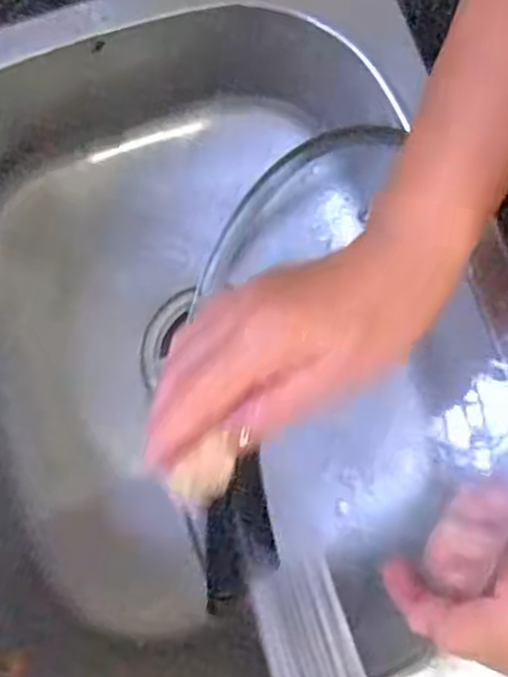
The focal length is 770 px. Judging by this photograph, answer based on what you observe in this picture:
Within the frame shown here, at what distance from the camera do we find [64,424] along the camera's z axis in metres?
0.632

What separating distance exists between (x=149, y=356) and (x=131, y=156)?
165 mm

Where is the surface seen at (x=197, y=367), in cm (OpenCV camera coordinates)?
(-2.4, 1.1, 33.8)

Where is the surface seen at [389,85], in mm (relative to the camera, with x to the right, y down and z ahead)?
(86, -160, 467)

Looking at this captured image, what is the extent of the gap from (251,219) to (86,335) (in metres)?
0.162

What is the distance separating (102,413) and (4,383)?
8.0 centimetres

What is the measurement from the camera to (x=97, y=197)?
619 mm

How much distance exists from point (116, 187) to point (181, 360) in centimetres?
30.7

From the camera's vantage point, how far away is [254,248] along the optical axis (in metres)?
0.637

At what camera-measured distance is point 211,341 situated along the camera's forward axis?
340 mm

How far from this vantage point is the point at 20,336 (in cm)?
62.2

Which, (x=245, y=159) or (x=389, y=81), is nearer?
(x=389, y=81)

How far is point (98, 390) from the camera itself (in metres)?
0.644

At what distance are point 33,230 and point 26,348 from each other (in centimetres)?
9.2

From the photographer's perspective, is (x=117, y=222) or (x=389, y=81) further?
(x=117, y=222)

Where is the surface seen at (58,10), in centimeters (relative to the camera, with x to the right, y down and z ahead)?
(-12.9, -21.2, 47.5)

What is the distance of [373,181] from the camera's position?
0.598 metres

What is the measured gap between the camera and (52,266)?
0.624 meters

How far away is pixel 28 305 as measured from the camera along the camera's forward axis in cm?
62.3

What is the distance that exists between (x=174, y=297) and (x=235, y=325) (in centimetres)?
32.0
